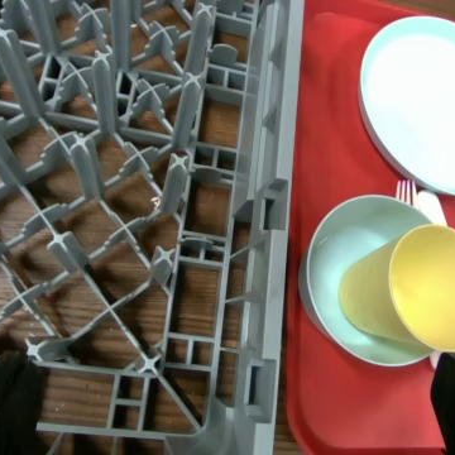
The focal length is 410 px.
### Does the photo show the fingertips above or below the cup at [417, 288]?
below

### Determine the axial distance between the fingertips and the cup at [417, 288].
approx. 17.1 cm

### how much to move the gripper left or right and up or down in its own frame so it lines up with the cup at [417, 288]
12.8 cm to the right, 9.3 cm down

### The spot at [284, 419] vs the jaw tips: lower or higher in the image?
lower

